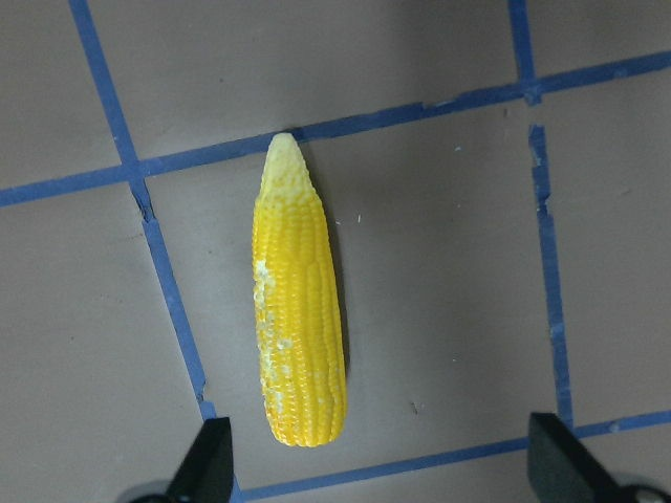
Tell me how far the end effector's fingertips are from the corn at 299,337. Estimated at 0.114 m.
